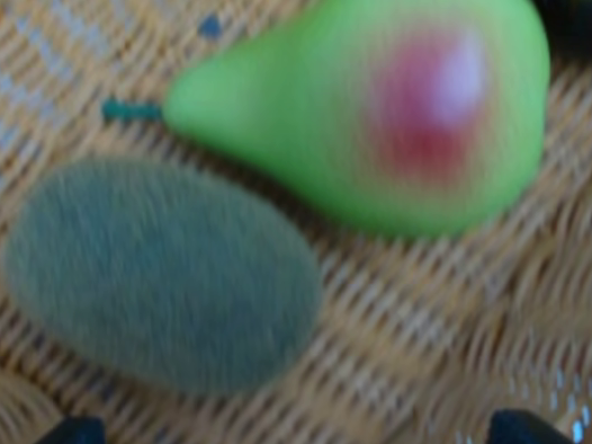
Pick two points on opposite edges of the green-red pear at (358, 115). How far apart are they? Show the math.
True size ≈ 10.0 cm
Edges: (162, 115), (545, 115)
Size in the image = 545 - 162 = 383 px
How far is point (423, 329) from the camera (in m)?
0.194
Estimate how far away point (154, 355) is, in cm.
15.0
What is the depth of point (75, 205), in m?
0.151
